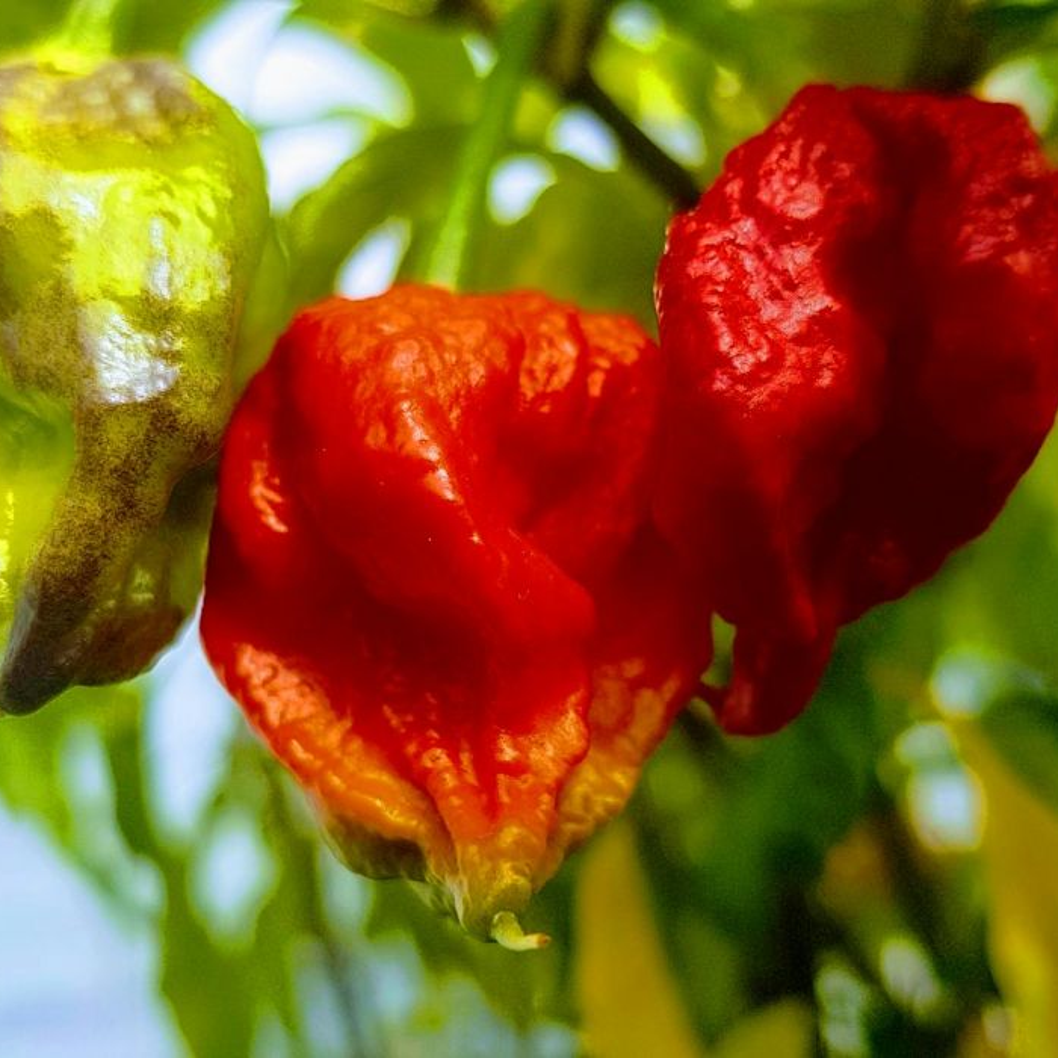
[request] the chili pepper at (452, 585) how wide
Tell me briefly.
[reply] 3.7 centimetres
